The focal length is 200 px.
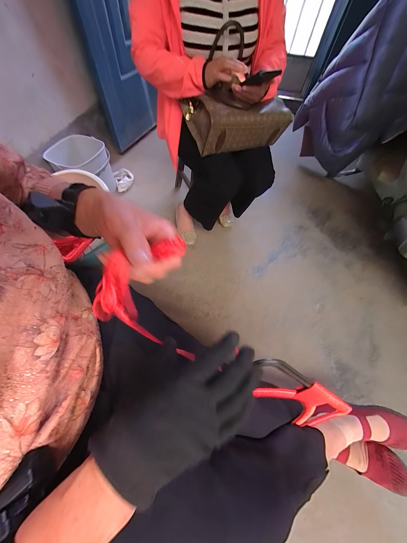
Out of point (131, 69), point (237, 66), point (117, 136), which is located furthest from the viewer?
point (117, 136)

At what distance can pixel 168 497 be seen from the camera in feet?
0.766

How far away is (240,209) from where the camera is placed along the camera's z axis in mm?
914

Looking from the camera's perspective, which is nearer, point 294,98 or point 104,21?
point 104,21

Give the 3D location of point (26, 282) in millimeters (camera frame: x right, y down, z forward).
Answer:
(-173, 11, 191)

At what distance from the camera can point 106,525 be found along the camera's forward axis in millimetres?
152

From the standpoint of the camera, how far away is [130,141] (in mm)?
1525

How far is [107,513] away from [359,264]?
4.000 feet

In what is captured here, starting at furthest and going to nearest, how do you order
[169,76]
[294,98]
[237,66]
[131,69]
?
[294,98] > [131,69] > [169,76] > [237,66]

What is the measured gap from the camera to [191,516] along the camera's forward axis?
228 mm

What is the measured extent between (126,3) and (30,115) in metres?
0.732

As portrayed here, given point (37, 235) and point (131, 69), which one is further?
point (131, 69)

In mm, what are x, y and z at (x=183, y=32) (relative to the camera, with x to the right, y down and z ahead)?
(-64, -747, 612)

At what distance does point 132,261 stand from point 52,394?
17.7 cm

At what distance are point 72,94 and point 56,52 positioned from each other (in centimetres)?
15.1

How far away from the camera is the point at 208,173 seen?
0.758 m

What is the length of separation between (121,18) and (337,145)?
52.03 inches

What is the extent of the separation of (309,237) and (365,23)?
81.6 cm

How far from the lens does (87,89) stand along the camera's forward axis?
110.9 centimetres

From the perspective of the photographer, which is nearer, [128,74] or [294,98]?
[128,74]

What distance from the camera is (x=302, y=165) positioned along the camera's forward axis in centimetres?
141.5

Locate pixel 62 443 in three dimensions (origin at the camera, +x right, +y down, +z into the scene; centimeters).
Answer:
(-15.2, 18.5, 21.0)

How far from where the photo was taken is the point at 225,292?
2.918 ft
